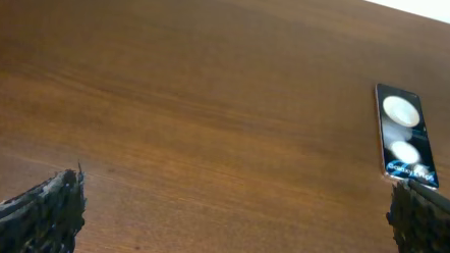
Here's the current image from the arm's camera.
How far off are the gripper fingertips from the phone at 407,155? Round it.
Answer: 41 cm
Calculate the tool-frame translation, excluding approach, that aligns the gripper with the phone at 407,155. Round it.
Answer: right by 22 cm, down by 21 cm
